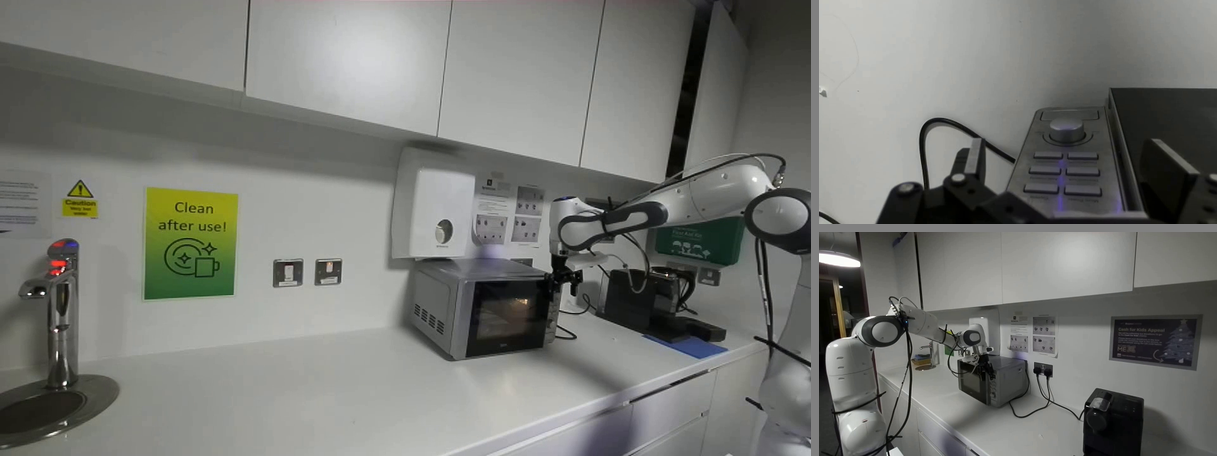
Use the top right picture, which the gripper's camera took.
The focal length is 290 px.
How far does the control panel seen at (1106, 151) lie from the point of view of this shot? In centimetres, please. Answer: 23.0 cm.
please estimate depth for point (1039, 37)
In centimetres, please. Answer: 32.2 cm.
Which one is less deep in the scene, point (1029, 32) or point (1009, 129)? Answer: Point (1029, 32).
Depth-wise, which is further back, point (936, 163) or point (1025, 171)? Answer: Point (936, 163).
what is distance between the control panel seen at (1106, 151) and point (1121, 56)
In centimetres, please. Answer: 13.0 cm.
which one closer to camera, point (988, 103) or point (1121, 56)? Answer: Point (1121, 56).
